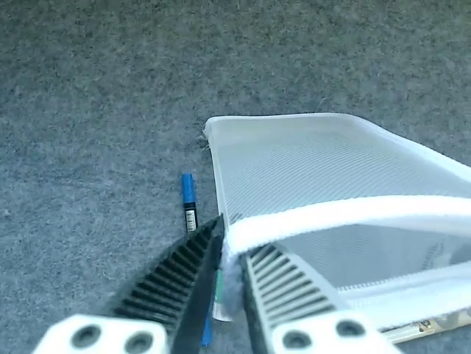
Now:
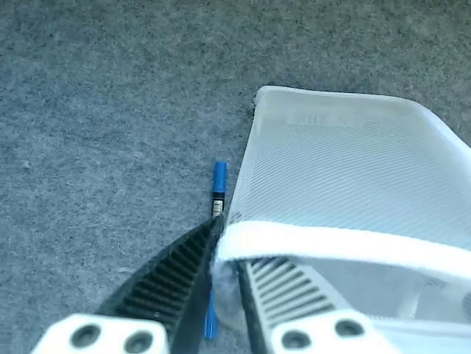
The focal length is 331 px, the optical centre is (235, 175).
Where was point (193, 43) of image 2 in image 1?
[141, 71]
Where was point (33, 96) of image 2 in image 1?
[4, 149]
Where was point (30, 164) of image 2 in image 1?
[10, 211]
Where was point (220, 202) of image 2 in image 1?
[192, 212]
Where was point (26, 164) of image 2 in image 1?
[7, 212]
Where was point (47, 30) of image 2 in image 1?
[8, 87]
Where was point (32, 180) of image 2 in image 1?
[13, 226]
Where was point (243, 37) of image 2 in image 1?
[187, 56]
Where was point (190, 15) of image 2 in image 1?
[136, 47]
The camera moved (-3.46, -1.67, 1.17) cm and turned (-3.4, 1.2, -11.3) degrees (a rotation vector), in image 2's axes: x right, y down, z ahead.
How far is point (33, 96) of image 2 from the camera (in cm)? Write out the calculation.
Match in image 1: (4, 149)
Lens distortion: small
Corrected for the turn = (4, 149) rotated by (3.4, -1.2, 11.3) degrees = (3, 82)
Shift in x = 3 - 33 = -30 px
Pixels from centre = 3 - 235 = -232 px
Depth = (focal length × move right - pixels from centre × move ahead) / shift = (331 × (-3.46) - (-232) × 1.17) / (-30) = (-1145.26 - (-271.44)) / (-30) = -873.82 / (-30) = 29.1 cm
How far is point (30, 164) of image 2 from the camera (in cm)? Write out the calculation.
Match in image 1: (10, 211)
Lens distortion: small
Corrected for the turn = (10, 211) rotated by (3.4, -1.2, 11.3) degrees = (-1, 146)
Shift in x = -1 - 30 = -31 px
Pixels from centre = -1 - 235 = -236 px
Depth = (focal length × move right - pixels from centre × move ahead) / shift = (331 × (-3.46) - (-236) × 1.17) / (-31) = (-1145.26 - (-276.12)) / (-31) = -869.14 / (-31) = 28.0 cm
